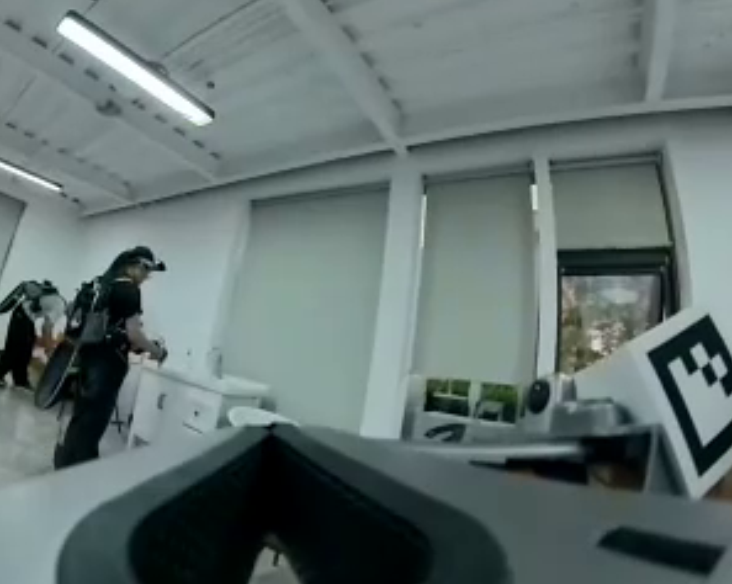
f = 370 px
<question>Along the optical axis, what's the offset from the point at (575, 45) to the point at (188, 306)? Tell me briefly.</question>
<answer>It's 1.6 metres deeper.</answer>
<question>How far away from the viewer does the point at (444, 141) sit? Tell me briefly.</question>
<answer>Maybe 2.7 metres.</answer>
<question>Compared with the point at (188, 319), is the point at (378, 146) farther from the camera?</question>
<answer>No.</answer>
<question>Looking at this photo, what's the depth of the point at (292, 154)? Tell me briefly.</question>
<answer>3.1 metres or so.</answer>
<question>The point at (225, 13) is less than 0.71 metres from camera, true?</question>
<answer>No.</answer>
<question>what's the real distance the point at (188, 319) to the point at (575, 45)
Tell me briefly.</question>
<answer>Close to 3.8 metres.</answer>
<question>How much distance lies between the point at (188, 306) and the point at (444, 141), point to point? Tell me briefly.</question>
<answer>Somewhere around 2.8 metres.</answer>
